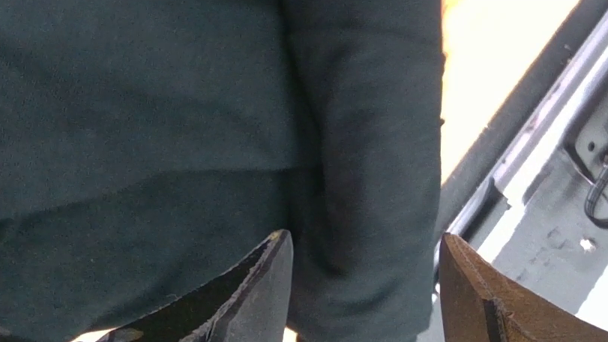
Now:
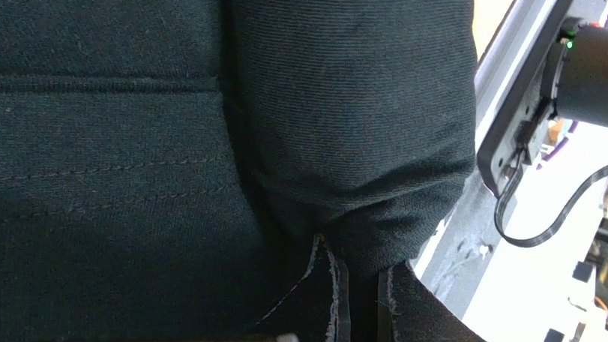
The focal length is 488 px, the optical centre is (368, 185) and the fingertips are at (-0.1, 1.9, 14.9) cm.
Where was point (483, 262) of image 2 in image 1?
[592, 261]
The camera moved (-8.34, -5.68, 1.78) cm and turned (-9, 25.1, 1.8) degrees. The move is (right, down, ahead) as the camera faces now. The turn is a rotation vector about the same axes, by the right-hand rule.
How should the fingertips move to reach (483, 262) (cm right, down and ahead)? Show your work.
In image 1: (592, 261)
Lens distortion: small
Corrected for the turn = (592, 261) rotated by (9, -25.1, -1.8) degrees = (364, 176)
Parallax in x = 364 - 483 = -119 px
Pixels from centre = 364 - 368 = -4 px
Depth = (focal length * move right - pixels from centre * move ahead) / parallax = (488 * (-8.34) - (-4) * 1.78) / (-119) = (-4069.92 - (-7.12)) / (-119) = -4062.8 / (-119) = 34.1 cm
Right of the camera = (x - centre x) * depth / focal length = (483 - 368) * 34.1 / 488 = 8.0 cm
Down from the camera = (y - centre y) * depth / focal length = (262 - 185) * 34.1 / 488 = 5.4 cm
From the fingertips = (right, down, depth) - fingertips = (8.0, 5.4, 34.1) - (-0.1, 1.9, 14.9) = (8.1, 3.5, 19.2) cm
Between the fingers? no
